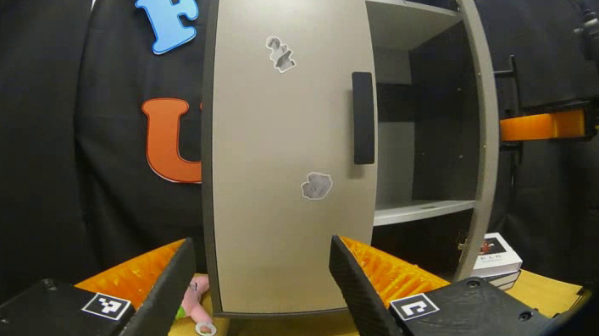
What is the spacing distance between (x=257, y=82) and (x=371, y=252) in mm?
287

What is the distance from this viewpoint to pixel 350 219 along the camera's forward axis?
39.3 centimetres

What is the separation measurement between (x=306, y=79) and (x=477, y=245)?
1.524 feet

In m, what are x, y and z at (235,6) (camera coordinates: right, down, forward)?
(-0.089, -0.261, 0.315)

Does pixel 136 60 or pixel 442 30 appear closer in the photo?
pixel 442 30

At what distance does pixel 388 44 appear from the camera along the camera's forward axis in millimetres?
557

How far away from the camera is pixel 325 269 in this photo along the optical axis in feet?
1.324

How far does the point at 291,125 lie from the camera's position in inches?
13.99

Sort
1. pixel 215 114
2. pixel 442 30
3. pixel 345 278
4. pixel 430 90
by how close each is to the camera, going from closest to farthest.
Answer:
pixel 345 278 → pixel 215 114 → pixel 442 30 → pixel 430 90

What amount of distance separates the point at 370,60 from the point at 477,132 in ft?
0.832

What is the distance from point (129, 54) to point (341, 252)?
2.711ft

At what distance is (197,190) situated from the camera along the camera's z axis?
0.718 metres

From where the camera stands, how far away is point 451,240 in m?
0.474

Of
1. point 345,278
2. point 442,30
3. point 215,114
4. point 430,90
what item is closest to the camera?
point 345,278

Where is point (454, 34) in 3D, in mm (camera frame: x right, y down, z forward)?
(319, -278, 411)

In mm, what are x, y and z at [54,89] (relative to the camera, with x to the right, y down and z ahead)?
(-664, -209, 482)

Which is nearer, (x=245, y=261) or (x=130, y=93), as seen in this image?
(x=245, y=261)

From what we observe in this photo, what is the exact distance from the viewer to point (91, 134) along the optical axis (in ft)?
2.074

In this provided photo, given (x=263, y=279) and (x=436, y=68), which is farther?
(x=436, y=68)

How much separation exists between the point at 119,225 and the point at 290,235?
0.629 m

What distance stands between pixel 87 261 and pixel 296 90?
85.7 centimetres

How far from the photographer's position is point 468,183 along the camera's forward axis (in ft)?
1.491

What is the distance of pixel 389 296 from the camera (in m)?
0.092
